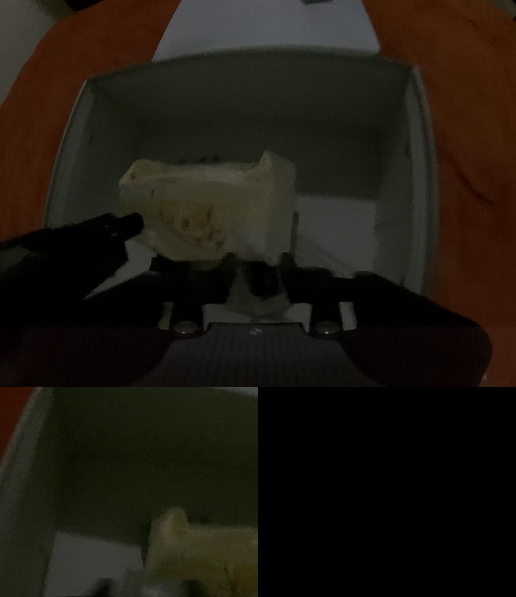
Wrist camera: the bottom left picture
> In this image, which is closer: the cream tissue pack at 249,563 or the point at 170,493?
Looking at the cream tissue pack at 249,563 and the point at 170,493, the camera sits closer to the cream tissue pack at 249,563.
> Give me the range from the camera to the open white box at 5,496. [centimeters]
The depth of the open white box at 5,496 is 16.3 cm.
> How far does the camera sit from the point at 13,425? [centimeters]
Along the camera's viewing axis, the point at 13,425 is 34.8 cm out.
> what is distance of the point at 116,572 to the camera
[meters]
From the viewpoint of this photo, the point at 116,572 is 0.262 m away.
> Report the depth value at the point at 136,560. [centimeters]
The camera sees the point at 136,560 at a depth of 26.6 cm.
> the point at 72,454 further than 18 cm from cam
yes
